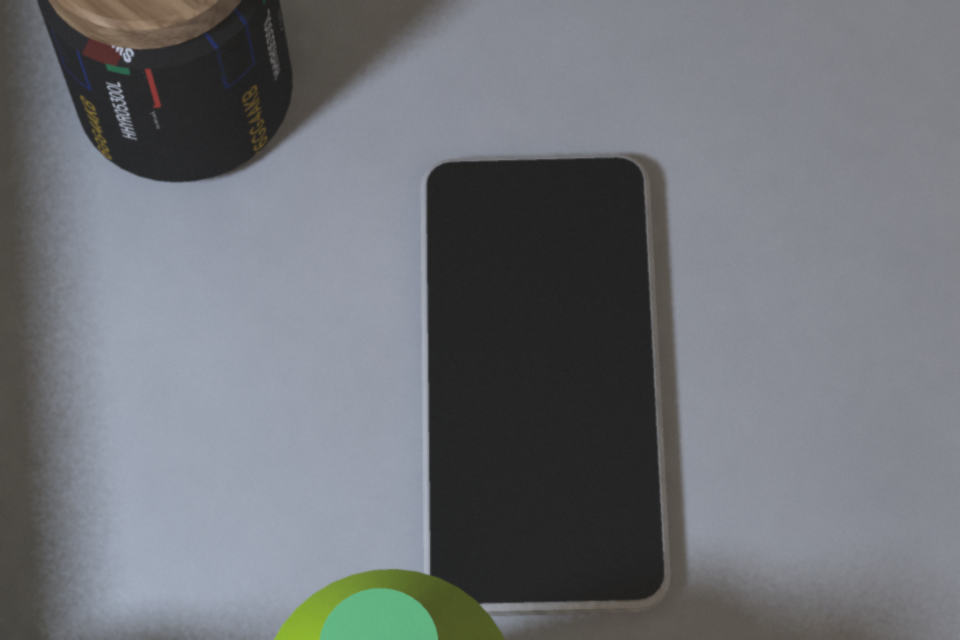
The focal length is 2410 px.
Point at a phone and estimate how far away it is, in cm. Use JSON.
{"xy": [542, 385], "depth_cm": 77.5}
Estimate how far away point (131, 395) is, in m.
0.786
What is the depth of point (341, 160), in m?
0.820
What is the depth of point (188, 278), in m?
0.803
